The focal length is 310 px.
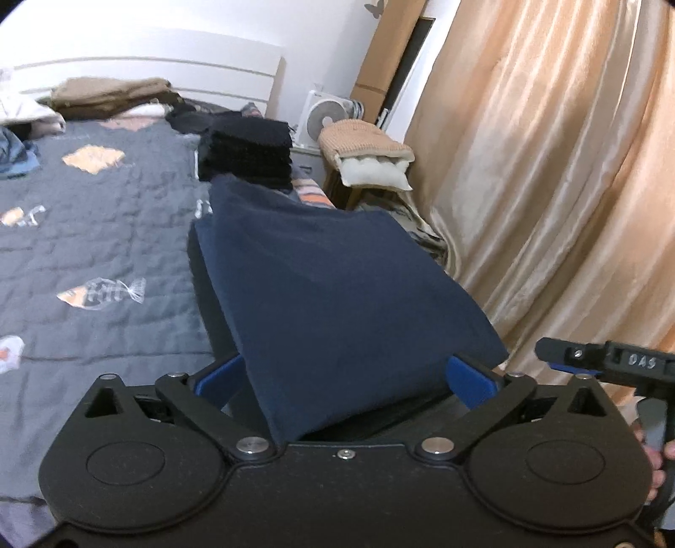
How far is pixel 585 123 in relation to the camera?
2.215ft

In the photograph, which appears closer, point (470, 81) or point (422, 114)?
point (470, 81)

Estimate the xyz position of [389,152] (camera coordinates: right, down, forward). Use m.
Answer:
(0.194, -0.585, 1.378)

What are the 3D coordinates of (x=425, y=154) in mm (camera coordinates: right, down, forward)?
(364, -584, 1379)

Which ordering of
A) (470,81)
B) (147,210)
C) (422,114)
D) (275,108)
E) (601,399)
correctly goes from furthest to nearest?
(275,108), (422,114), (470,81), (147,210), (601,399)

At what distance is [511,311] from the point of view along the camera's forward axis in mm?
967

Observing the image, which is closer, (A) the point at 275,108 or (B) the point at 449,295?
(B) the point at 449,295

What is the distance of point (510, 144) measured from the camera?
3.217 ft

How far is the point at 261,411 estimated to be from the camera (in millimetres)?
209

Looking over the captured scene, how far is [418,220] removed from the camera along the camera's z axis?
1360 mm

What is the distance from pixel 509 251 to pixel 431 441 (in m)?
1.12

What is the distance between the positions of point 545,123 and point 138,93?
168.4cm

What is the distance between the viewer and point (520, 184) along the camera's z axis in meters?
0.96

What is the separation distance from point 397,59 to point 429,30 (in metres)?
0.26

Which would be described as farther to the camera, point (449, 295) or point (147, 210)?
point (147, 210)

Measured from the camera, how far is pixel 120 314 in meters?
0.30

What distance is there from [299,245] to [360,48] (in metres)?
1.97

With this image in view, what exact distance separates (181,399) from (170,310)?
314mm

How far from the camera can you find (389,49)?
4.767ft

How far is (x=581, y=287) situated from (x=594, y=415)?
0.95 m

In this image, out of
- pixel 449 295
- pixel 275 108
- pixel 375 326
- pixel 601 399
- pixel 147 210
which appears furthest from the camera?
pixel 275 108

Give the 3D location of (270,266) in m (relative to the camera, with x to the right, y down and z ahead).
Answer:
(-0.072, -0.012, 0.288)

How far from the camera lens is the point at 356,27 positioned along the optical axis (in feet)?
5.07
